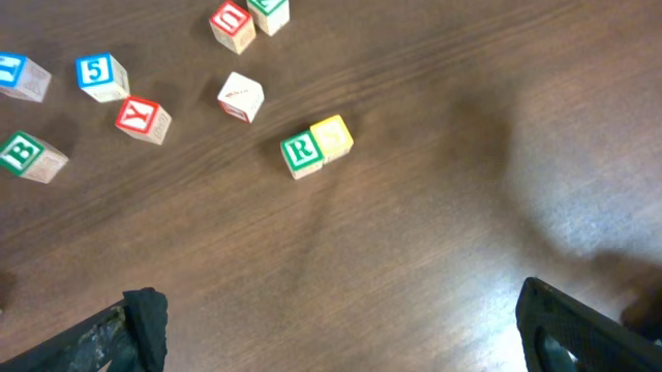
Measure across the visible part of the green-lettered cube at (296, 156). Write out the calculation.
Real size ≈ 3.1 cm
Opposite edges: (286, 162), (317, 147)
Size in pixels = sqrt((317 - 286)^2 + (162 - 147)^2) = 34 px
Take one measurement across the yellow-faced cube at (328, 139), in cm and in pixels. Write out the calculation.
Real size ≈ 2.9 cm
Opposite edges: (318, 144), (347, 131)
Size in pixels = sqrt((347 - 318)^2 + (144 - 131)^2) = 32 px
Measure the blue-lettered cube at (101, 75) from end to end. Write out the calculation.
Real size ≈ 4.2 cm
Opposite edges: (98, 55), (106, 102)
Size in pixels = sqrt((106 - 98)^2 + (102 - 55)^2) = 48 px
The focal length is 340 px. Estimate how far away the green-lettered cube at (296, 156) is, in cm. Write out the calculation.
Depth = focal length * real size / size in pixels = 340 * 3.1 / 34 = 31.0 cm
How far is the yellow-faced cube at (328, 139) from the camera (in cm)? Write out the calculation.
Depth = focal length * real size / size in pixels = 340 * 2.9 / 32 = 30.8 cm
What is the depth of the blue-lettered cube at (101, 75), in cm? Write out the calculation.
Depth = focal length * real size / size in pixels = 340 * 4.2 / 48 = 29.8 cm
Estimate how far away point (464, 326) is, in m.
0.311
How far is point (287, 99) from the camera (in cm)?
34.1
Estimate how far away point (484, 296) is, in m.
0.318
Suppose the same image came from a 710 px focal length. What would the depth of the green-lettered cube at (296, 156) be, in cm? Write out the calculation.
Depth = focal length * real size / size in pixels = 710 * 3.1 / 34 = 64.7 cm
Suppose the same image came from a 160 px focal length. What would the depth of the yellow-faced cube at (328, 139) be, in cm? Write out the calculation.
Depth = focal length * real size / size in pixels = 160 * 2.9 / 32 = 14.5 cm
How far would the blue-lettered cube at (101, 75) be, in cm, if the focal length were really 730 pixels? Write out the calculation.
Depth = focal length * real size / size in pixels = 730 * 4.2 / 48 = 63.9 cm
